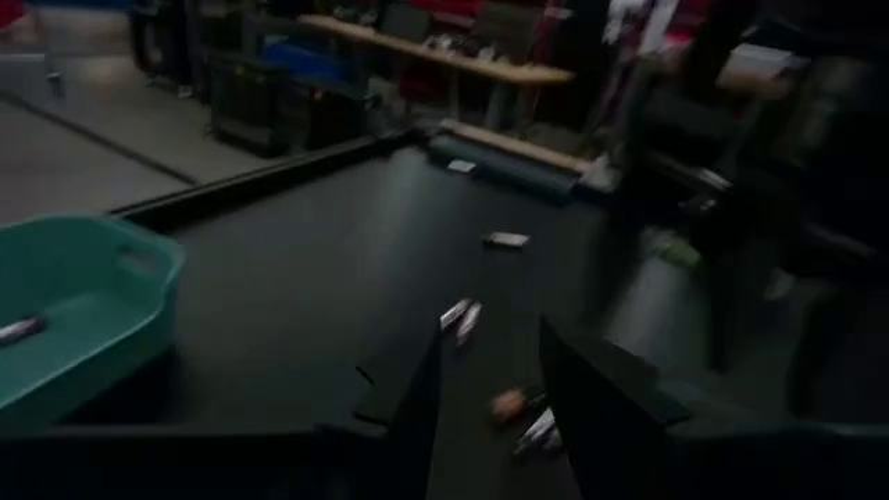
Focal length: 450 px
Taken left-right from the claw, the teal bin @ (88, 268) is located 238 millimetres to the left.
